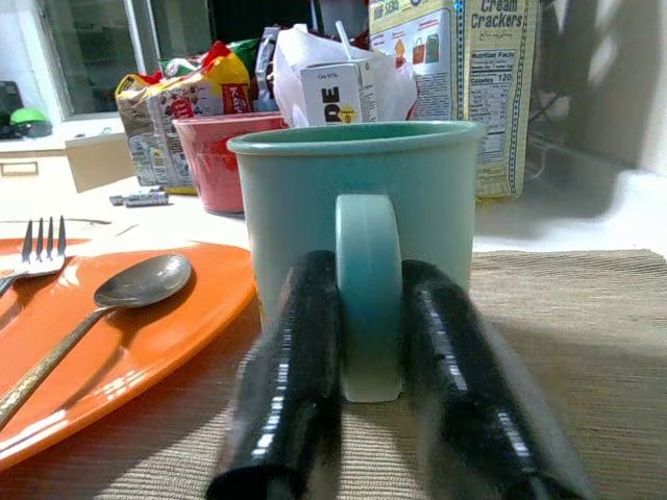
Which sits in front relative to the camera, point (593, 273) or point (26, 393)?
point (26, 393)
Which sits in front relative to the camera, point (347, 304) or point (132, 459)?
point (347, 304)
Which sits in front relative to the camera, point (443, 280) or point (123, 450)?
point (443, 280)
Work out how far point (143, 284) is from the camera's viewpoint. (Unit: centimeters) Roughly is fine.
20
